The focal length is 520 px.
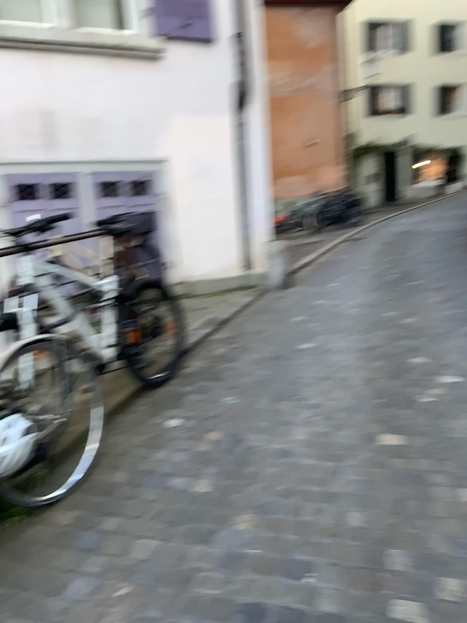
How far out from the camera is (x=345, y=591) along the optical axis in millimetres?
1632

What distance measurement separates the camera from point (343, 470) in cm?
234

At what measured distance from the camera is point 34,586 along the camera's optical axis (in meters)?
1.74

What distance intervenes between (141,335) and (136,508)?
1.24 m

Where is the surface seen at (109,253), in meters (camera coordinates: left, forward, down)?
(0.75, 3.15, -0.31)

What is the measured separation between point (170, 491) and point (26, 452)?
2.05 feet

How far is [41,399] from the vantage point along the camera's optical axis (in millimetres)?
2174

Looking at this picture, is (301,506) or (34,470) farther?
(34,470)

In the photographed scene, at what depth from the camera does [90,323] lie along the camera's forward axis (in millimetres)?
2826

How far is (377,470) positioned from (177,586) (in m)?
1.05

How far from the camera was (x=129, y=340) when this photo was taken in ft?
9.96

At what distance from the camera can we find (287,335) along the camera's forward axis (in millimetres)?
4438

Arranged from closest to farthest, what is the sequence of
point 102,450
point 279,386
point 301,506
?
point 301,506
point 102,450
point 279,386

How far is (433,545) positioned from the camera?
5.97ft

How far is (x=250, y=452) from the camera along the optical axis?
2.54m

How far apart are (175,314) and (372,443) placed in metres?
1.65

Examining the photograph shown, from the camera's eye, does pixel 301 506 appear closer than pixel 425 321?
Yes

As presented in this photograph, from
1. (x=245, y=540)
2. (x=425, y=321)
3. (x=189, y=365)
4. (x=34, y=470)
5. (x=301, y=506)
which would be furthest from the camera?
(x=425, y=321)

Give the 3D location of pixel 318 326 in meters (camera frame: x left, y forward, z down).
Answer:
(-0.78, 4.66, 0.19)

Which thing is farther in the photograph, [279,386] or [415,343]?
[415,343]

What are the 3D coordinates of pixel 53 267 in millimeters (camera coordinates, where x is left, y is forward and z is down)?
(899, 2605, -186)

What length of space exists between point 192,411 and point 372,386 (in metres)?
1.14

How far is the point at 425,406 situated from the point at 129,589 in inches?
76.1
